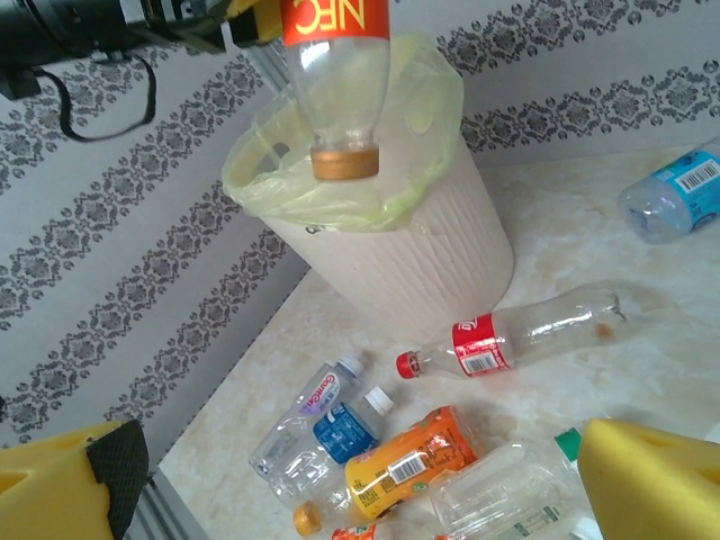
<question>With a horizontal ruler's zero at the left edge of the photo, which has the smaller reading, the orange-red label at pixel (308,19) or the red-labelled bottle at pixel (488,343)?</question>
<answer>the orange-red label</answer>
<question>If a robot mixed up left and right and fetched what it thought was the right one of the red-labelled bottle at pixel (488,343) and the orange-red label at pixel (308,19) in this image, which would it bring, the orange-red label at pixel (308,19) or the red-labelled bottle at pixel (488,343)?</question>
<answer>the orange-red label</answer>
